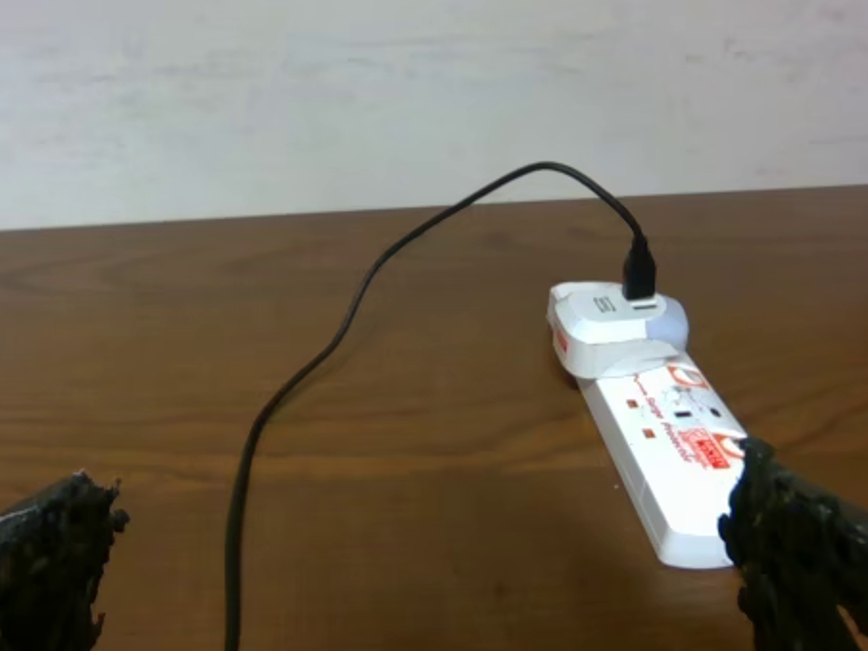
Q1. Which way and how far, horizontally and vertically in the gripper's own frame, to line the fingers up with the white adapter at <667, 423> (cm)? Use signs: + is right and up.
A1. (13.1, -11.3)

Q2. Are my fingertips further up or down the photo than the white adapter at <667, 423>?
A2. down

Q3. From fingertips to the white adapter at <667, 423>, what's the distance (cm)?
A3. 25.5

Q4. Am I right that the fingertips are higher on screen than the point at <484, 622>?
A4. yes

